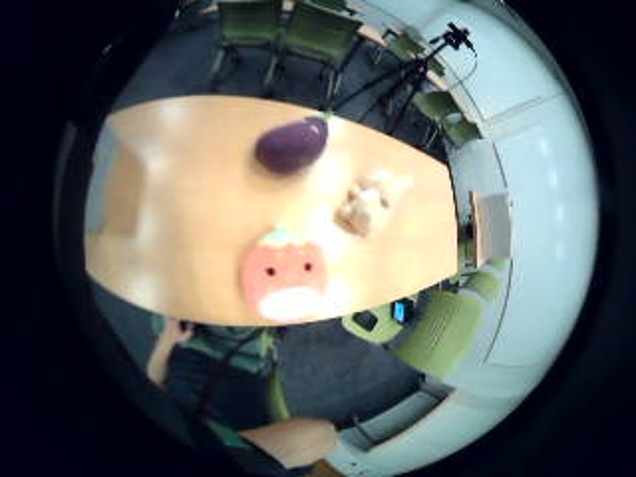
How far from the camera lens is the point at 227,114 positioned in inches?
8.67

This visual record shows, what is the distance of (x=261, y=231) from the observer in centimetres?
24.3

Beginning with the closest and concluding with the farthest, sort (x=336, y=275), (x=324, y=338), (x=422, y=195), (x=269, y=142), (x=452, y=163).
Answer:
(x=269, y=142)
(x=336, y=275)
(x=422, y=195)
(x=324, y=338)
(x=452, y=163)

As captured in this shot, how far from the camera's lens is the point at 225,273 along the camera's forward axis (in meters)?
0.216

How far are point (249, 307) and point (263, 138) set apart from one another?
0.279 m

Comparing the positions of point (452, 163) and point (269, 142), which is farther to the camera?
point (452, 163)

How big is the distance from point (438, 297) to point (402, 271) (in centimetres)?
67.5

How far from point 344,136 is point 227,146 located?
258 millimetres

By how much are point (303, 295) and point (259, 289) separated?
0.215 feet

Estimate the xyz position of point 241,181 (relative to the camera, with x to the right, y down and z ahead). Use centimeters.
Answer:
(-14.1, -8.3, 23.4)

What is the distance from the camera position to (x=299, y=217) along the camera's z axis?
269 mm

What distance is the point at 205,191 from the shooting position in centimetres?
20.9

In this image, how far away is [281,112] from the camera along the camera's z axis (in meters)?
0.265

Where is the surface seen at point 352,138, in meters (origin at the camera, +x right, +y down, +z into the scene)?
(0.073, -0.225, 0.330)

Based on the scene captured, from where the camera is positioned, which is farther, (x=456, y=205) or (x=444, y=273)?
(x=456, y=205)

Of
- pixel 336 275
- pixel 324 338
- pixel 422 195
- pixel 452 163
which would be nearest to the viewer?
pixel 336 275

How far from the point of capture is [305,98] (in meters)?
1.077

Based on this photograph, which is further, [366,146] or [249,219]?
[366,146]

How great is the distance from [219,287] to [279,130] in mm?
267

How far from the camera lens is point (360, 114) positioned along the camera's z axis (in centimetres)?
129.5

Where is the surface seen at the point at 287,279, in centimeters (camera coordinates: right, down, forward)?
(-5.2, 7.3, 20.9)

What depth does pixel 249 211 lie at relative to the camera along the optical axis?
23.7cm

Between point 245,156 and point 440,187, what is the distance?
637 mm
